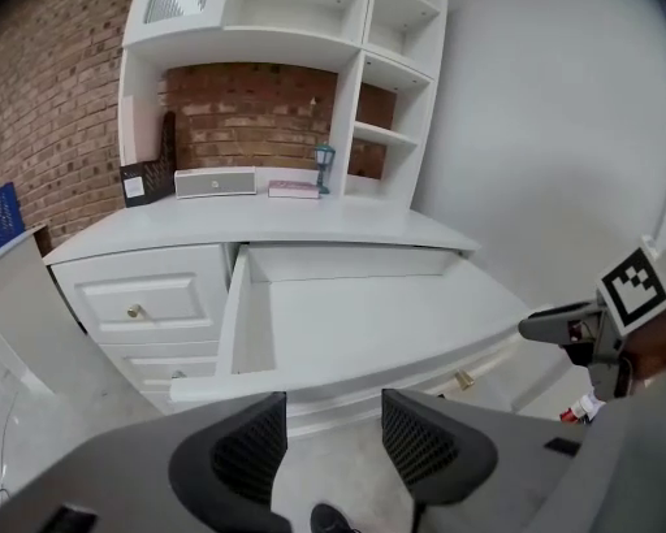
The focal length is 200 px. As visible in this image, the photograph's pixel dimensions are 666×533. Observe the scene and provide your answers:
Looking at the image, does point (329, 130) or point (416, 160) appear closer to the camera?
point (416, 160)

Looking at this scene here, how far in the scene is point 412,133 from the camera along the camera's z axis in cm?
66.1

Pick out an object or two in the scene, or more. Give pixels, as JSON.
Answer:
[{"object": "shoe", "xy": [338, 532]}]

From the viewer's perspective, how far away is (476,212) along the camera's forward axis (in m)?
0.641

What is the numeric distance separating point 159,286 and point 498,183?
972mm

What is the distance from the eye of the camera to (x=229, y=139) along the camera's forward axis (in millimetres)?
708

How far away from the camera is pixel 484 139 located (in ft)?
1.867

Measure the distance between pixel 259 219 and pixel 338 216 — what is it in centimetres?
17.3

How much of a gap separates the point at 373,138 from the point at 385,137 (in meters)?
0.096

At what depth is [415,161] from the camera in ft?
2.204

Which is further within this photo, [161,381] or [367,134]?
[367,134]

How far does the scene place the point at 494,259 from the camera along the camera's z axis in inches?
22.80

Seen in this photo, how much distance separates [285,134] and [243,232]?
720mm

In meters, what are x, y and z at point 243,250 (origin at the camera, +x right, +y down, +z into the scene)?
(-0.150, -0.030, 0.315)

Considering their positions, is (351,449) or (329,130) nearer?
(351,449)

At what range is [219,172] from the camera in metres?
0.511

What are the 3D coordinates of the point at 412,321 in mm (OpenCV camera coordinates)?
(147, 99, 334)

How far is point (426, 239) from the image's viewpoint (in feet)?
1.292
